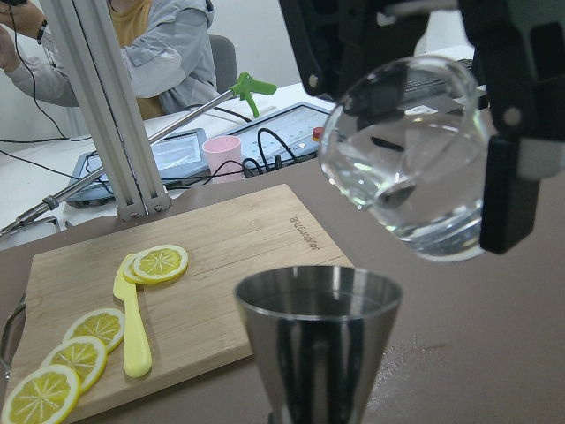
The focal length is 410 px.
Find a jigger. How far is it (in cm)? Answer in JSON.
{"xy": [319, 321], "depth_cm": 10.6}
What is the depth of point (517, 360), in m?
0.33
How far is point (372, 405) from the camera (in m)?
0.31
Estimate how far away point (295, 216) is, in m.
0.50
